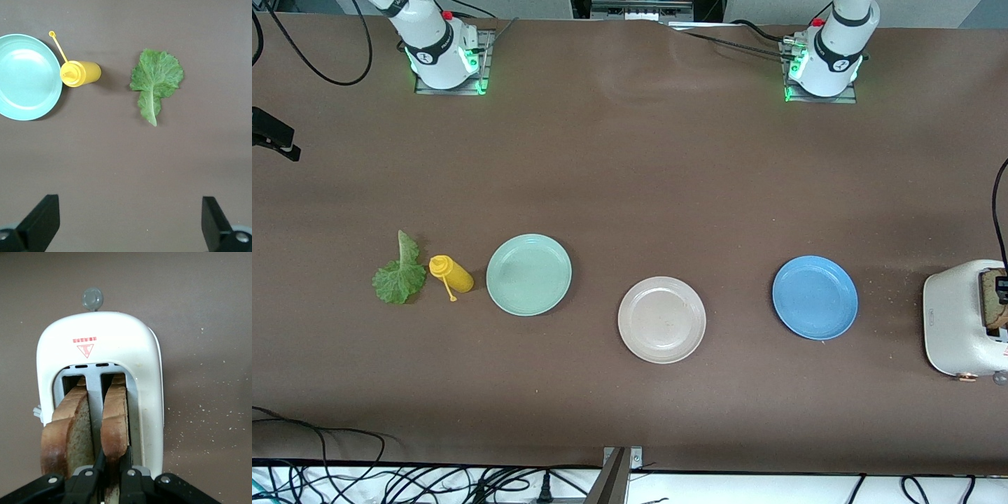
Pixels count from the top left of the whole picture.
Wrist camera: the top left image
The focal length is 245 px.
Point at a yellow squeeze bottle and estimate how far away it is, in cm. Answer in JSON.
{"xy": [82, 73], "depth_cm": 43.8}
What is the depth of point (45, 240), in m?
0.129
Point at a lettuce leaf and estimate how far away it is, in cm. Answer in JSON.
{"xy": [155, 81], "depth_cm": 56.1}
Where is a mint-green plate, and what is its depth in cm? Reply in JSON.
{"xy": [18, 77], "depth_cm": 57.9}
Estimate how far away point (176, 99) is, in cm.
58.3
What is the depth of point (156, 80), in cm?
56.1
